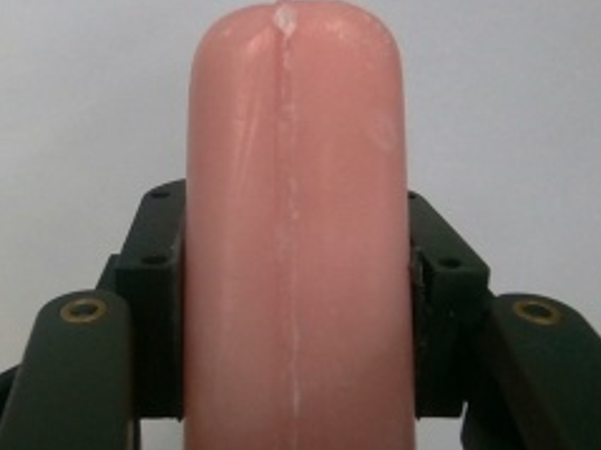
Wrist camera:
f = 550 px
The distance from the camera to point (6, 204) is 8in.
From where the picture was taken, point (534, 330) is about 3in away.
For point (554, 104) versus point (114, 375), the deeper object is point (554, 104).
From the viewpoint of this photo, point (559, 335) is 3in away.
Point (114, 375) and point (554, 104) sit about 10in from each other.
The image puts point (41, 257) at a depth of 8in.
